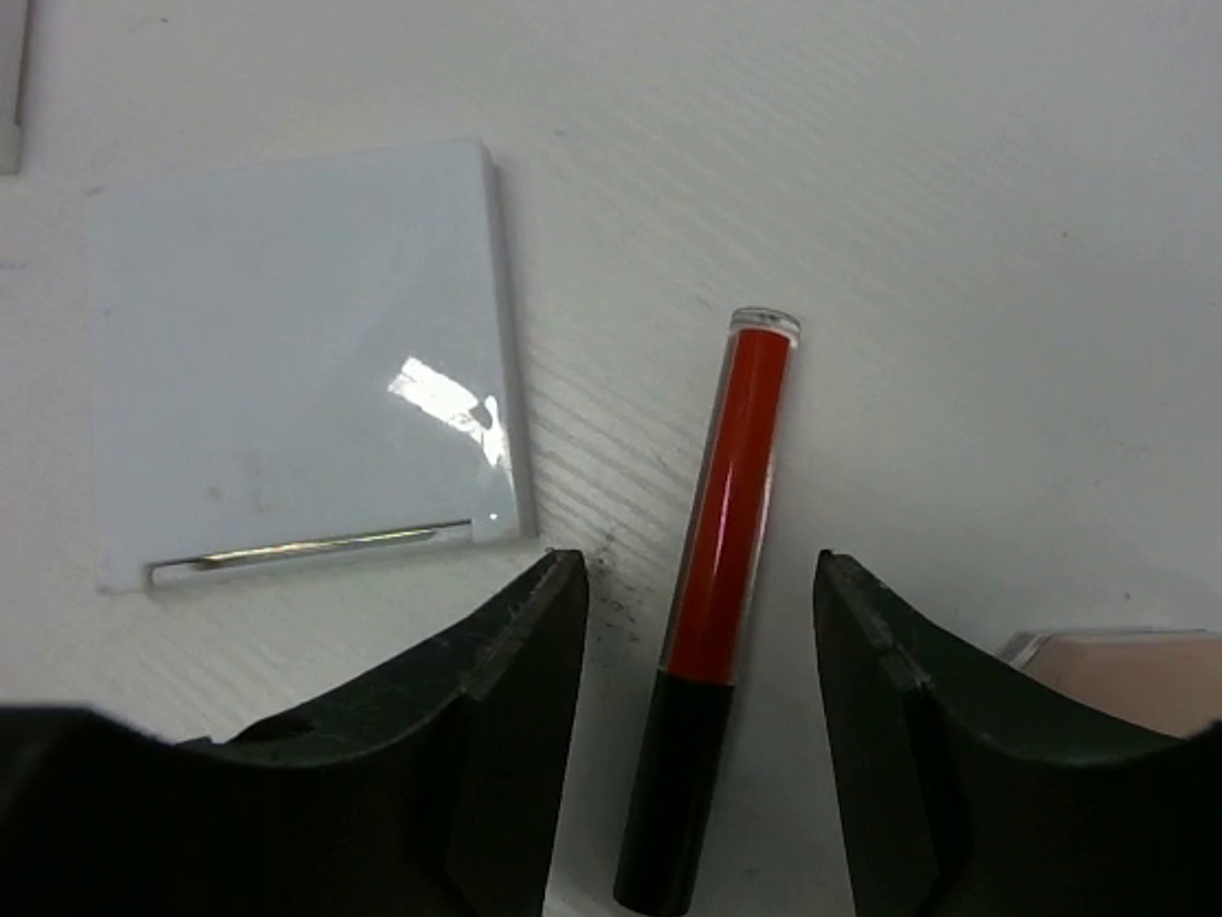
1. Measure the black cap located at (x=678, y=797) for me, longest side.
It measures roughly 3.9 cm.
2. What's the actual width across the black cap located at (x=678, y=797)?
1.3 cm
